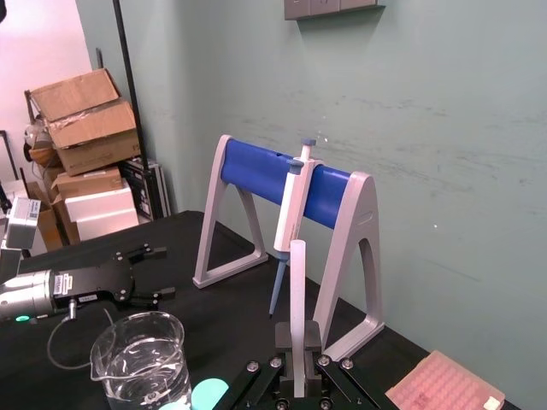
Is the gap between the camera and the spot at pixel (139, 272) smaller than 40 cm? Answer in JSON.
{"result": false}

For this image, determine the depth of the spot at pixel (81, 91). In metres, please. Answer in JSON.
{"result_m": 1.560}

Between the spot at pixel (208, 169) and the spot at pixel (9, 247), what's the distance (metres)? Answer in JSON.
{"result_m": 1.059}

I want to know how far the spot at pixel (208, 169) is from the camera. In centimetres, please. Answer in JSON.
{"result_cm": 138.5}

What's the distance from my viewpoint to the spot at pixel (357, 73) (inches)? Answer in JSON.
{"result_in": 29.2}

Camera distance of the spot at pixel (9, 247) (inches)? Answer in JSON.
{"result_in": 13.6}

